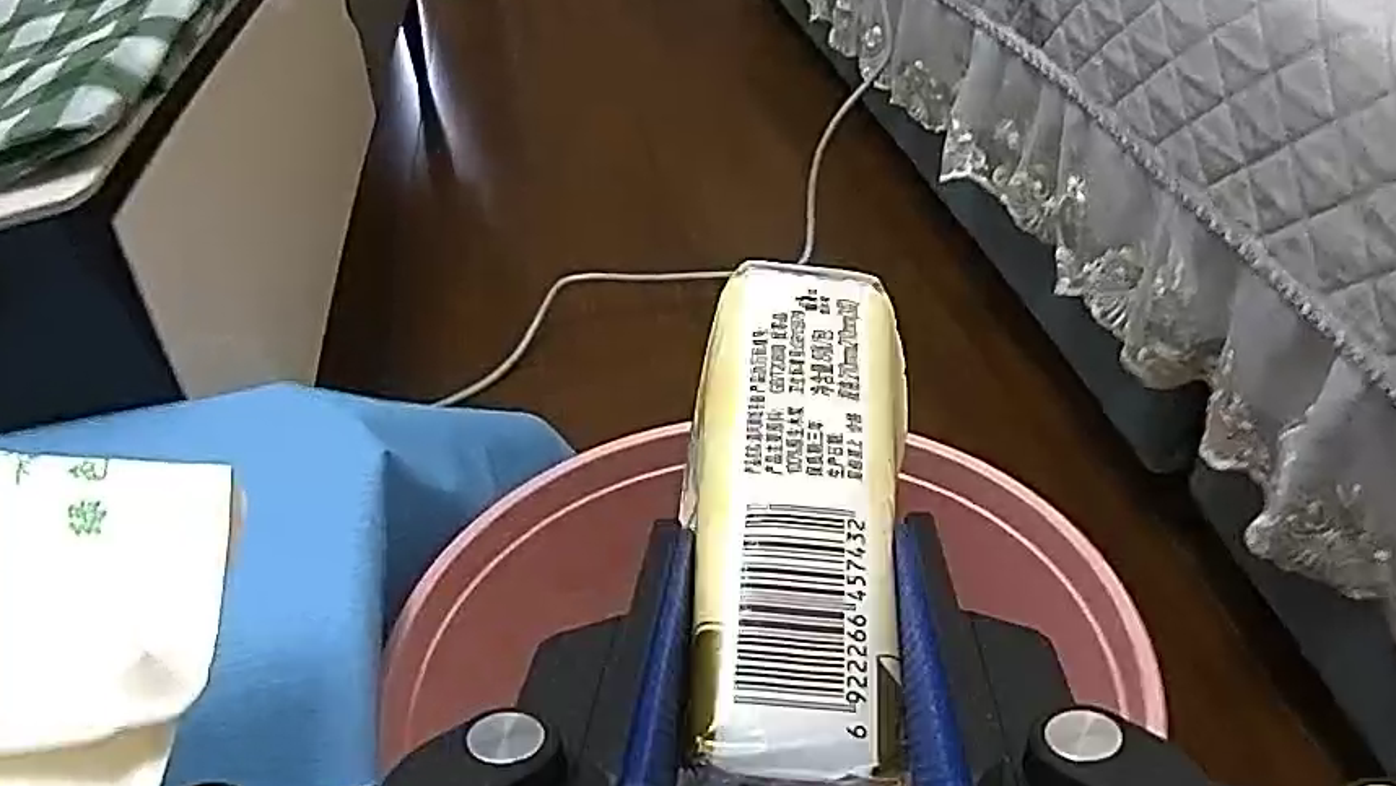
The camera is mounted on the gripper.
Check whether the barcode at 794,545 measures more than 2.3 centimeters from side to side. no
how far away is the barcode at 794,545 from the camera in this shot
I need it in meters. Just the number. 0.111
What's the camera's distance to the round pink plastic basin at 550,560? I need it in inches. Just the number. 14.5
